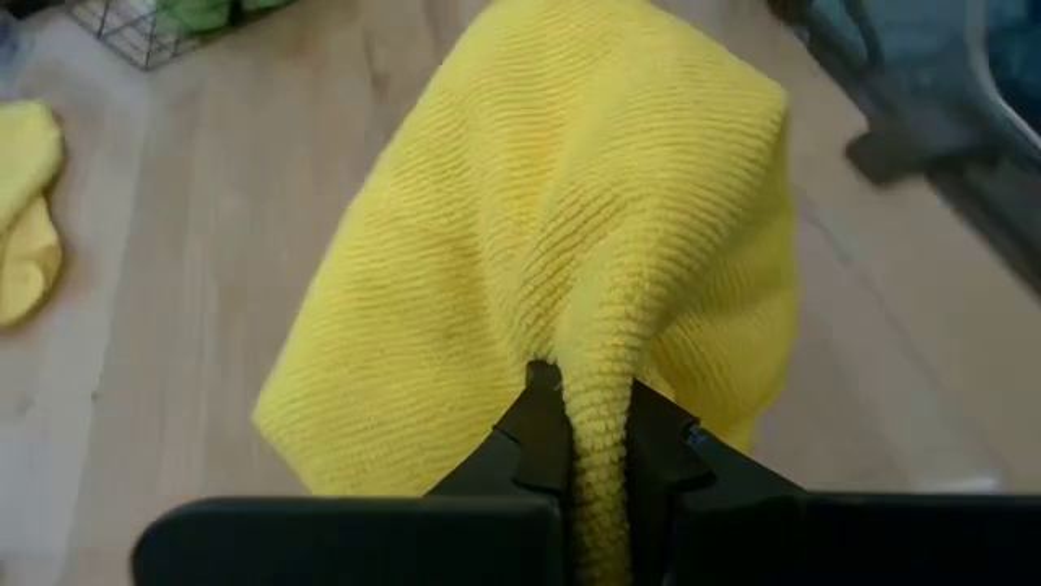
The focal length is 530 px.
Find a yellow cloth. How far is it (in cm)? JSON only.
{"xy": [565, 230], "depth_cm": 9.9}
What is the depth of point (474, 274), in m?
0.12
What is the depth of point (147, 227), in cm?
34.4
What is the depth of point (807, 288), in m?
0.23
